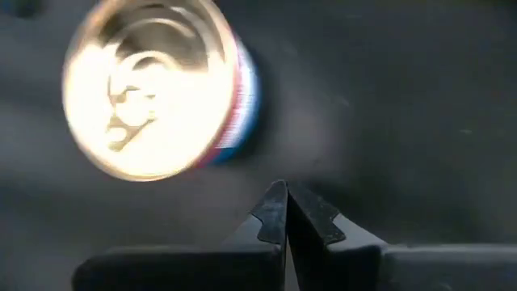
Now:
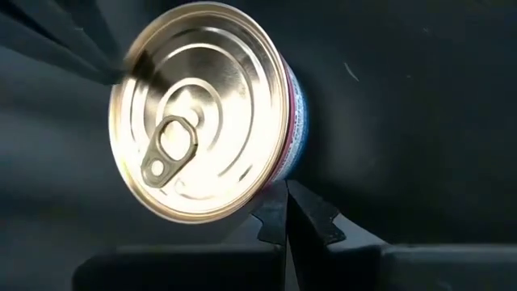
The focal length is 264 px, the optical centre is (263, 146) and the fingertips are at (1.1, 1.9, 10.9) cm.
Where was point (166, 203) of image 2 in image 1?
[124, 166]
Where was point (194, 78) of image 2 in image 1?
[153, 52]
